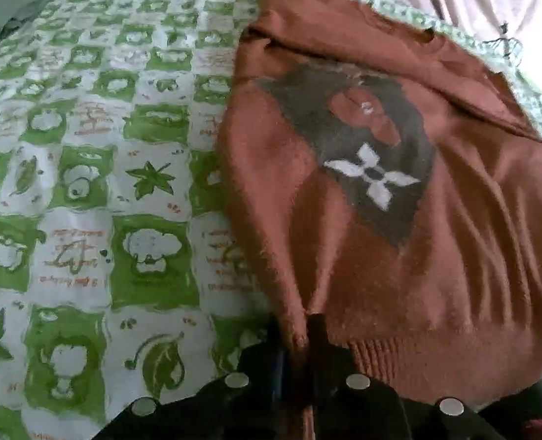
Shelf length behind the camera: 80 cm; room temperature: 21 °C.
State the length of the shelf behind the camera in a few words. 80 cm
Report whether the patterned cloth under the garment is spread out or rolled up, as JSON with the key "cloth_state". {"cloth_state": "spread out"}
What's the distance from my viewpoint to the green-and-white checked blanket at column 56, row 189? Looks like 13.3 centimetres.
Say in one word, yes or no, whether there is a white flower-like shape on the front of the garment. Yes
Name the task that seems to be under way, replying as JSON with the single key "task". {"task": "handling or folding a garment"}
